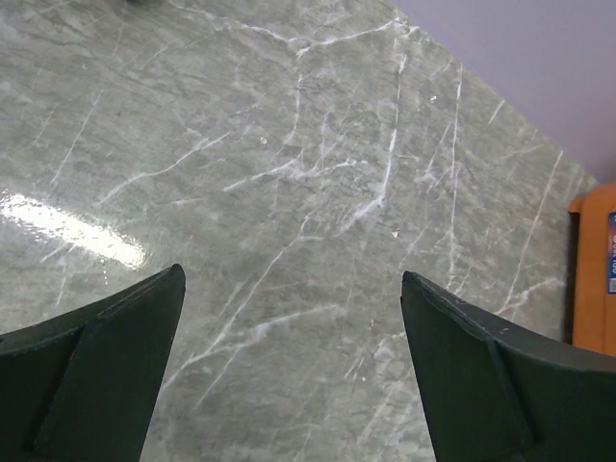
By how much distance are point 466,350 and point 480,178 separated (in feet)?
1.548

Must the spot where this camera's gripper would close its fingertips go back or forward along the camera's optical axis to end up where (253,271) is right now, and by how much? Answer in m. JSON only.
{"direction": "forward", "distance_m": 0.192}

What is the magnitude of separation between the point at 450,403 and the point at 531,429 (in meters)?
0.034

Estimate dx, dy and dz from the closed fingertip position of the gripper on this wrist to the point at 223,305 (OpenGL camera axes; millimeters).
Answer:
(-65, -44, -175)

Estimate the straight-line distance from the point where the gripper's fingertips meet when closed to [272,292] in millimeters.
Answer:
202

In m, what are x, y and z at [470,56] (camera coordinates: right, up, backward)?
(0.227, 0.246, -0.518)

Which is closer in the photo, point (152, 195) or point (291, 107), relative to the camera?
point (152, 195)

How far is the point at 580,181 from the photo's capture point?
24.50 inches

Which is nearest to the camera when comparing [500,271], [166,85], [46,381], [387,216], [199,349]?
[46,381]

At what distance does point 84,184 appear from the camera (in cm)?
29.0

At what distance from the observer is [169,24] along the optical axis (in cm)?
34.3

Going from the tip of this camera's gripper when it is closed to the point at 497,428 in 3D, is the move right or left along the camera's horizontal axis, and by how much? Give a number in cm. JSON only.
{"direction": "right", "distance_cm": 4.4}

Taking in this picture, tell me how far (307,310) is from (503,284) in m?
0.291

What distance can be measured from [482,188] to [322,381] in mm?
334

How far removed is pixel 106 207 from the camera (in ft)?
0.967

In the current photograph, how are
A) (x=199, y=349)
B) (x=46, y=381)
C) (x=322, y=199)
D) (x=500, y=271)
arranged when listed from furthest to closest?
(x=500, y=271), (x=322, y=199), (x=199, y=349), (x=46, y=381)

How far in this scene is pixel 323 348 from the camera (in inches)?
14.18

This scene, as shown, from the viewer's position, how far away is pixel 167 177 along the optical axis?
0.320m

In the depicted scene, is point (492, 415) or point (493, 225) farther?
point (493, 225)

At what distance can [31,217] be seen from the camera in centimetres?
27.1

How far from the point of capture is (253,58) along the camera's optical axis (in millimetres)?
377

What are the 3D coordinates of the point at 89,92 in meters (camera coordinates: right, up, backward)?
(-0.176, 0.114, -0.302)

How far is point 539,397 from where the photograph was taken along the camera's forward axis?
6.1cm

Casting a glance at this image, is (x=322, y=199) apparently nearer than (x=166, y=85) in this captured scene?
No

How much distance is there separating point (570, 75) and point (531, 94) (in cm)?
5.2

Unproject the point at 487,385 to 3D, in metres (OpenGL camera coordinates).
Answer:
(0.038, -0.032, -0.079)

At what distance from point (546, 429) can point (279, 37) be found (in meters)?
0.416
